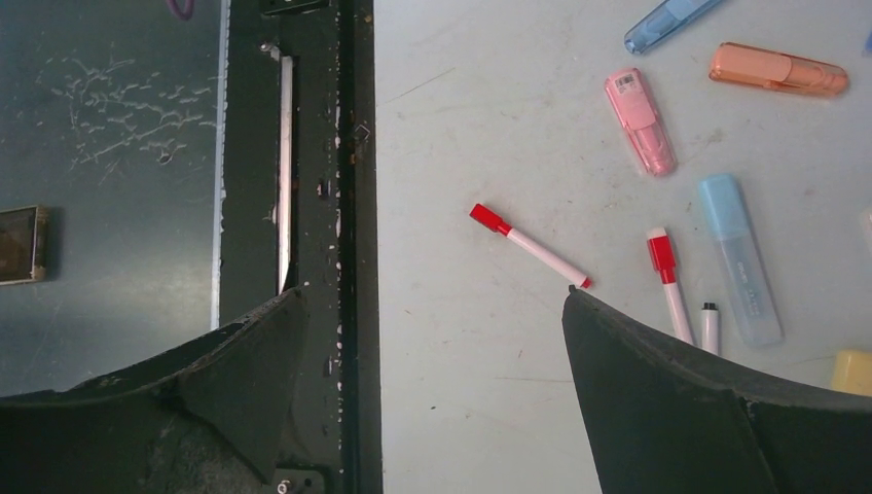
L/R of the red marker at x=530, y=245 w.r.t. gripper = right
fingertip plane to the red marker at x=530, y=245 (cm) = 13.3
